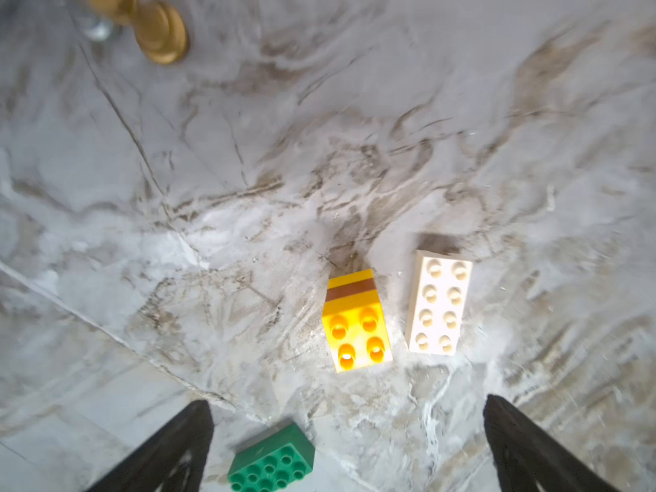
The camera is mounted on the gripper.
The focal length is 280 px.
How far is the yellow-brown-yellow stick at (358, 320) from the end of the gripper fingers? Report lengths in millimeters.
It measures 53 millimeters.
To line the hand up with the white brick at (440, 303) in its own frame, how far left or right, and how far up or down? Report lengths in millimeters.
Shift 61 millimeters right and 20 millimeters down.
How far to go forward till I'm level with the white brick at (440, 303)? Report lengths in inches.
3.4 inches along the approach axis.
